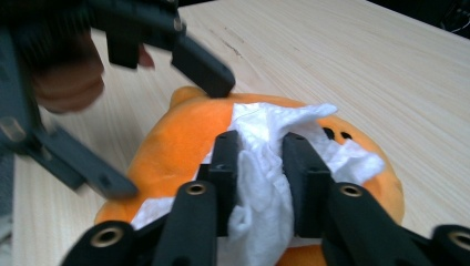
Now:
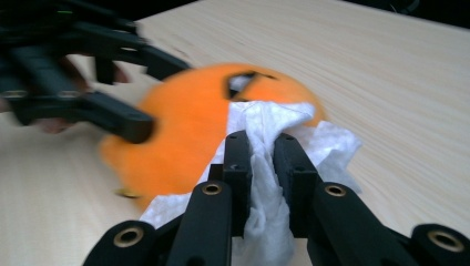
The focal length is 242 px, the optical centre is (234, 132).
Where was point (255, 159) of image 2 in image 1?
moved
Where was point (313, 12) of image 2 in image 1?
[374, 25]
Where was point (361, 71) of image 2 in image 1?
[430, 102]
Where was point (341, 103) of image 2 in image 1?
[407, 136]
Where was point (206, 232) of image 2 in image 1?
on the gripper
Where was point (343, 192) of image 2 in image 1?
on the gripper
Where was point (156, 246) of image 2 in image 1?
on the gripper
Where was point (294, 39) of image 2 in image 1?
[354, 53]
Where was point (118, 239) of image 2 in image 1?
on the gripper
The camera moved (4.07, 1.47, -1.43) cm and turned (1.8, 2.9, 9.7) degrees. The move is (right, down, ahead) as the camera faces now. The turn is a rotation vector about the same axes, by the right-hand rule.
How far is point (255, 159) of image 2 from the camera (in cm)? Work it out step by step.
Same point in image 1: it moved, so can't triangulate
Depth by eye ≈ 8.8 cm
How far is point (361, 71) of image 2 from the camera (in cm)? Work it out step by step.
Same point in image 1: (430, 102)
Lens distortion: small
Corrected for the turn = (430, 102) rotated by (-1.8, -2.9, -9.7) degrees = (403, 80)
Parallax in x = 403 − 361 = 42 px
Pixels from centre = 403 − 234 = 169 px
Depth = (focal length × move right − pixels from centre × move ahead) / parallax = (242 × 4.07 − 169 × (-1.43)) / 42 = (984.94 − (-241.67)) / 42 = 1226.61 / 42 = 29.2 cm
